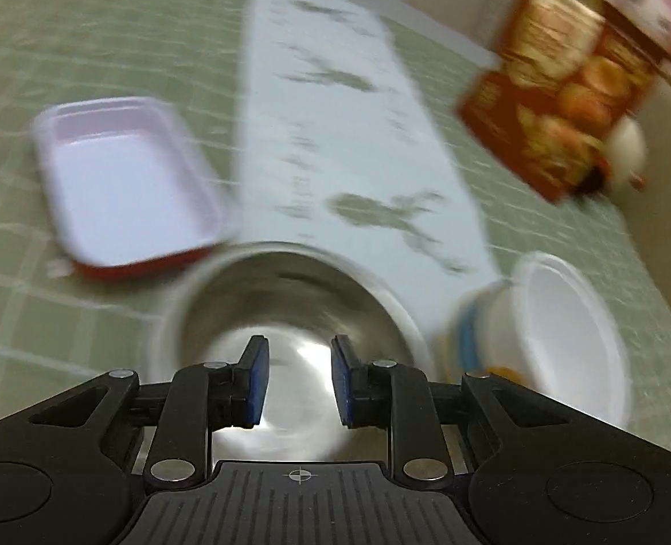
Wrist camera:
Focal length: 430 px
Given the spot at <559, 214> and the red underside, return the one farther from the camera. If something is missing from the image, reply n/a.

the spot at <559, 214>

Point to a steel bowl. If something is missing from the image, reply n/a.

<292, 300>

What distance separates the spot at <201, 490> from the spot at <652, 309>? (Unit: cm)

roughly 85.7 cm

